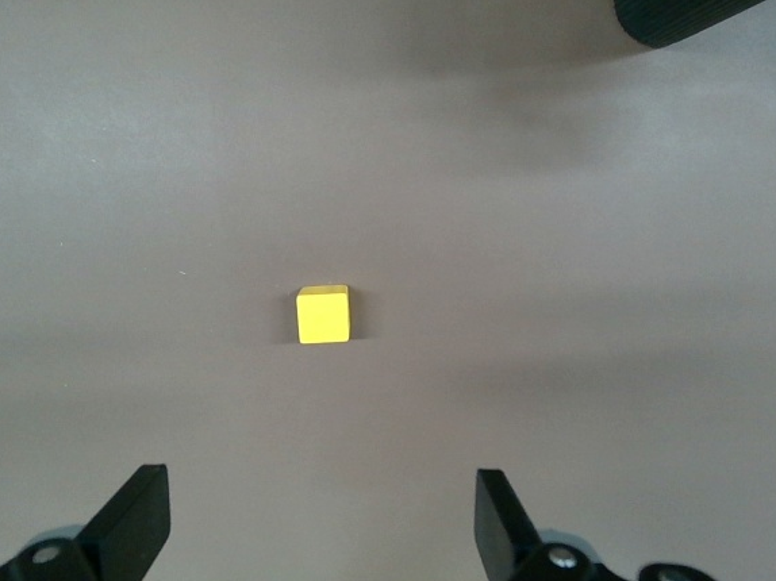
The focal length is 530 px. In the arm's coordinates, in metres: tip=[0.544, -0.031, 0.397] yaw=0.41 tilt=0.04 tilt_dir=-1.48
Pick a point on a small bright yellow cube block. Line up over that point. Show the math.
Small bright yellow cube block: pixel (323, 303)
Spot straight below the gripper: (352, 288)
Gap right in the image: about -0.027 m
Gap up in the image: about -0.007 m
Image right, in the arm's axes = (cos(yaw), sin(yaw)) = (cos(0.41), sin(0.41)) = (0.917, 0.399)
Image up, in the arm's axes = (-sin(yaw), cos(yaw)) = (-0.399, 0.917)
Move = gap right * image right + gap up * image up = -0.027 * (0.917, 0.399) + (-0.007) * (-0.399, 0.917) = (-0.022, -0.017) m
Target = tip + move = (0.544, -0.031) + (-0.022, -0.017) = (0.522, -0.048) m
Distance to move = sqrt((-0.022)^2 + (-0.017)^2) = 0.028 m
Lined up to begin with (within 0.02 m)? 0.028 >= 0.02, so no
